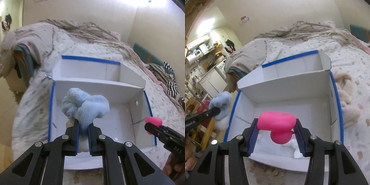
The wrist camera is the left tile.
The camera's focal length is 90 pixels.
Distance from camera to pixel (113, 101): does it exceed 200 millimetres? Return a boolean.
Answer: true
In three-dimensional space, how far apart are the white box @ (98, 88) and the blue fluffy toy @ (85, 105)? A rough figure will do. Don't use digits.
Answer: one hundred seventy-eight millimetres
Which is the more distant of the blue fluffy toy @ (85, 105) and the white box @ (98, 88)?
Answer: the white box
Please report the distance between the lens and pixel (124, 104). A rough figure will do. Don't use digits.
Answer: three hundred ninety-six millimetres
please estimate depth for pixel (65, 150)
A rough figure will do. Don't use digits.
Answer: sixty millimetres
Is pixel (114, 112) less than 780 millimetres from the camera? Return a boolean.
Answer: true
How far does the camera sit from pixel (100, 52)? A rough figure will do. Don't use digits.
Answer: eight hundred fifty-three millimetres
In this picture, how far from the camera is pixel (26, 120)? A rough figure will do. Don't use digits.
Answer: two hundred fifty-five millimetres
